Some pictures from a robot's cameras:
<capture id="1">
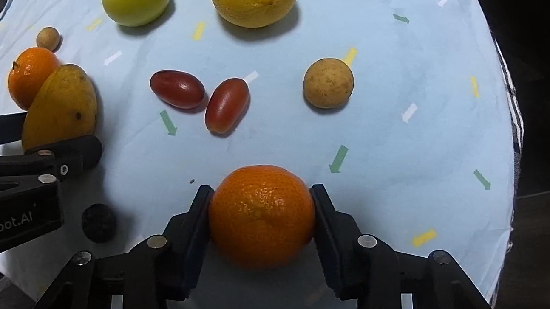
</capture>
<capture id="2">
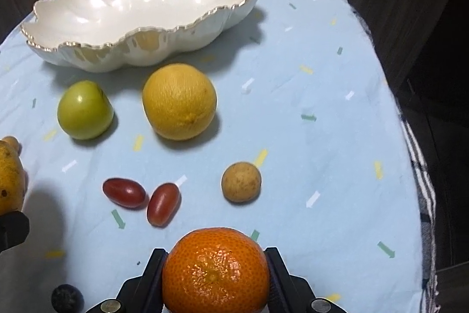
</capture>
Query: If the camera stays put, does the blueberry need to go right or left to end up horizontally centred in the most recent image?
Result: Right.
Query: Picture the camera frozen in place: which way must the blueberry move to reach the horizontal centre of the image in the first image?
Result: Right.
